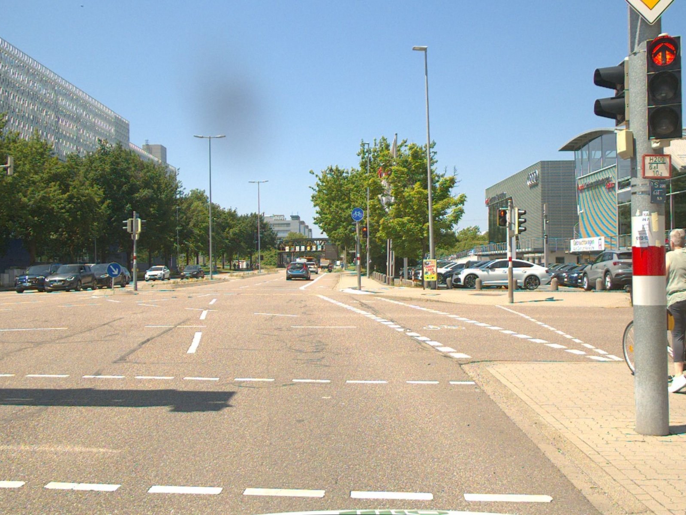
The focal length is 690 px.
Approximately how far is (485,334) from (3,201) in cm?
4957

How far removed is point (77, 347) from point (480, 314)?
997cm

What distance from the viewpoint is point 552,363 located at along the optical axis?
9.72m

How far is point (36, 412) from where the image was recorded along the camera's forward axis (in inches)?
262

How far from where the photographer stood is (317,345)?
12.0m

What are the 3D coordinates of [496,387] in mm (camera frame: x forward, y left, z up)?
(8088, -1797, -1452)

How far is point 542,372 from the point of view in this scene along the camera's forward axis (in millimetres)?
8920

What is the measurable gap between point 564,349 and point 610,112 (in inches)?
224

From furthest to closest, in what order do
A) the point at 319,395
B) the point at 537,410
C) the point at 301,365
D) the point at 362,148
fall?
1. the point at 362,148
2. the point at 301,365
3. the point at 319,395
4. the point at 537,410

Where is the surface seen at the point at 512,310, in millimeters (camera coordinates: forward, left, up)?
(18833, -4643, -1390)

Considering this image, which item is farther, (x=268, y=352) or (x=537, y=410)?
(x=268, y=352)

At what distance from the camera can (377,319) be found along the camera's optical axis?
16.2 meters

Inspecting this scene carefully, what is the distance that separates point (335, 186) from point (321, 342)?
5439cm

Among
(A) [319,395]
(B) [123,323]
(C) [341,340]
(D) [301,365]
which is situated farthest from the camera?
(B) [123,323]

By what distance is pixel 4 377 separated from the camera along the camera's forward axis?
28.1 feet

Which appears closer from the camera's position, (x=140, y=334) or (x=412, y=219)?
(x=140, y=334)

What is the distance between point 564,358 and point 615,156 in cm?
4842

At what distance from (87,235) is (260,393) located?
230 feet

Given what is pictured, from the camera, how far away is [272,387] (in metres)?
8.01

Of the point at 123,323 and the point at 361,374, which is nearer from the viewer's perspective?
the point at 361,374

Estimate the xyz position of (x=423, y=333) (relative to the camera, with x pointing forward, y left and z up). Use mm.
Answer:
(13489, -1582, -1408)

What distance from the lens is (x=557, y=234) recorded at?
7508 centimetres

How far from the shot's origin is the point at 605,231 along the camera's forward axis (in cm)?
5652
